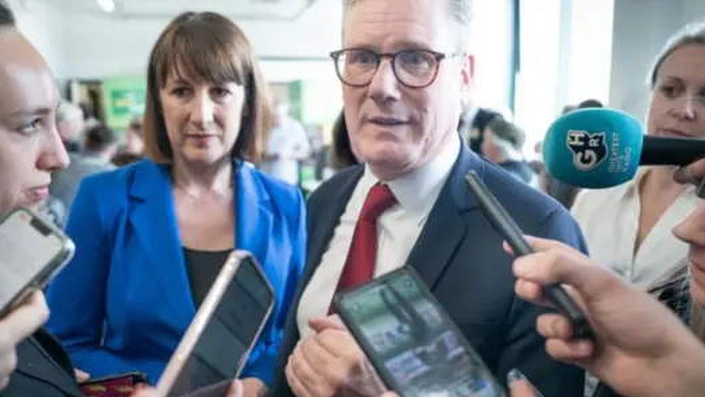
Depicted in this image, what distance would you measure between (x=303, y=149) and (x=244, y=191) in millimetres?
5149

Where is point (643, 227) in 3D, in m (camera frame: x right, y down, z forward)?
(0.78, 0.08, 1.66)

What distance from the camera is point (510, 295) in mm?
1048

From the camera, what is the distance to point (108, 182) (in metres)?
1.57

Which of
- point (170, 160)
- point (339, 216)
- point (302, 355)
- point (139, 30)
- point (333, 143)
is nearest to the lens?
point (302, 355)

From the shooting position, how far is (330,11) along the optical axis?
30.4 ft

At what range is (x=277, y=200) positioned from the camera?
5.60 ft

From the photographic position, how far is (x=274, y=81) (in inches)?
341

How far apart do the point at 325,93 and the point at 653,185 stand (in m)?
6.90

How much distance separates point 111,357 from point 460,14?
1.09m

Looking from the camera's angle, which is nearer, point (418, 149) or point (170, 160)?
point (418, 149)

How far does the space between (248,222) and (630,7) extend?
8.72 ft

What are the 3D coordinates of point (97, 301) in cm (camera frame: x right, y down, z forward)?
(-61, 25, 148)

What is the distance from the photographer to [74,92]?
8.53m

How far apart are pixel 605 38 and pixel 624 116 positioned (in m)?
3.00

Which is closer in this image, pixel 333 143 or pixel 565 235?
pixel 565 235

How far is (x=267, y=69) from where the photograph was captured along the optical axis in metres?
8.75

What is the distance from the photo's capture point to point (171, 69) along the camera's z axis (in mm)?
1587

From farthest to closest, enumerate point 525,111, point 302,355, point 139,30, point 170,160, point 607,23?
1. point 139,30
2. point 525,111
3. point 607,23
4. point 170,160
5. point 302,355

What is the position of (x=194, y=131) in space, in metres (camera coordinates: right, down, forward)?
(-0.40, -0.17, 1.58)

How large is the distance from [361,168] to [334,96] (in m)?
6.93

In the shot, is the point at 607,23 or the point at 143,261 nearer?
the point at 143,261

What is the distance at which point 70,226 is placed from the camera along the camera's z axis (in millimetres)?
1518
